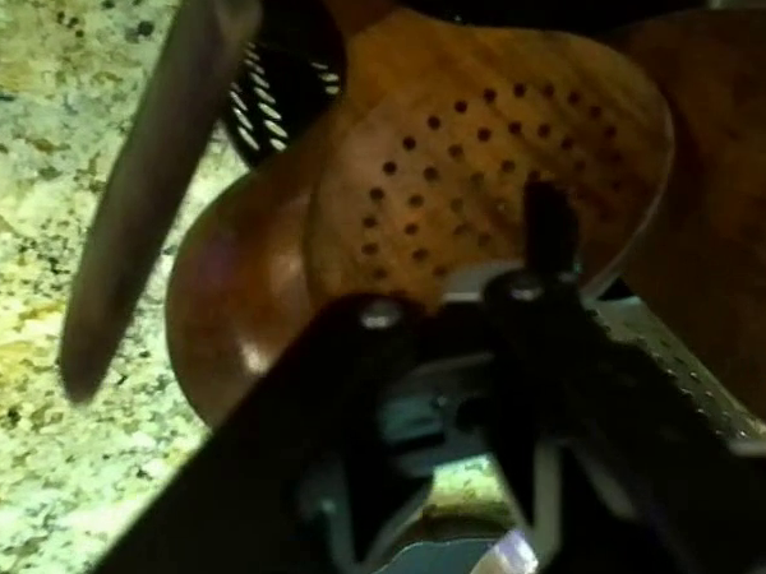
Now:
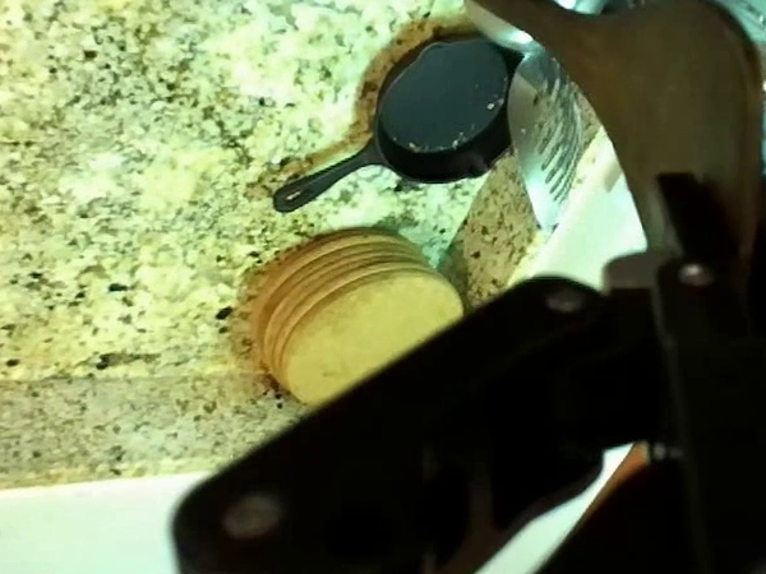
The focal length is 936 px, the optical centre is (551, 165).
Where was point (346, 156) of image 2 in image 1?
out of view
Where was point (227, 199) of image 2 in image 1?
out of view
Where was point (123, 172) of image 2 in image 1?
out of view
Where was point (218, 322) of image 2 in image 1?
out of view
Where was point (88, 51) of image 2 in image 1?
out of view
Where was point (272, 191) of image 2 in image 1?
out of view
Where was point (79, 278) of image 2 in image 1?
out of view
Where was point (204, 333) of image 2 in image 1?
out of view
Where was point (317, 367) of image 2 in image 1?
out of view
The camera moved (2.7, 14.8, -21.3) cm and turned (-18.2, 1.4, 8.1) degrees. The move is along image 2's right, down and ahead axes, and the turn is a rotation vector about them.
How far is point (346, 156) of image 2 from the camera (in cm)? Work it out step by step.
Same point in image 1: out of view, so can't triangulate
Depth ~ 84.9 cm
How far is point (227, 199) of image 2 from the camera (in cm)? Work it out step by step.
Same point in image 1: out of view, so can't triangulate
Depth ~ 81.5 cm
